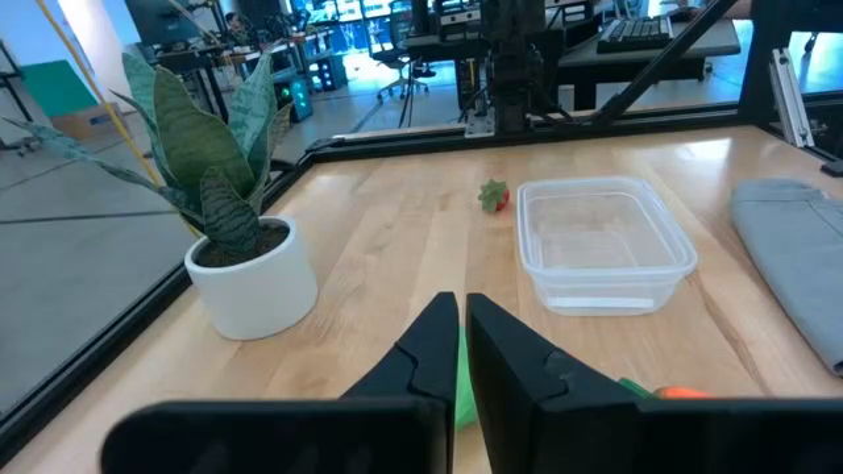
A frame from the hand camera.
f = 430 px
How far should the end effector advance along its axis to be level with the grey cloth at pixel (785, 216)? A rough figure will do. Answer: ~11 inches.
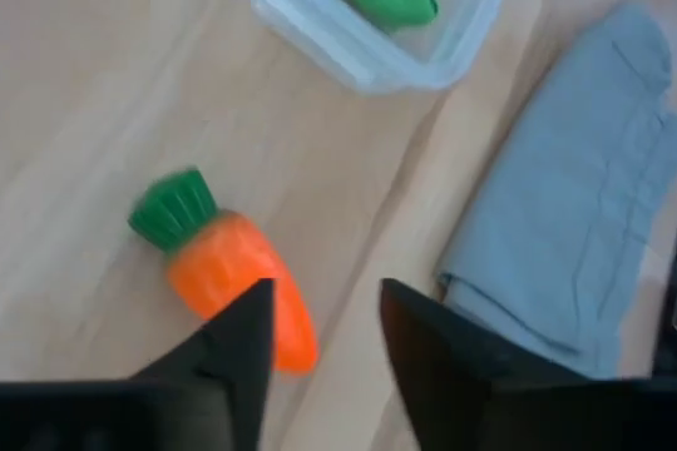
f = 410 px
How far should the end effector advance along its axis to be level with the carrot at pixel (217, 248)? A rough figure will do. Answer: ~2 inches.
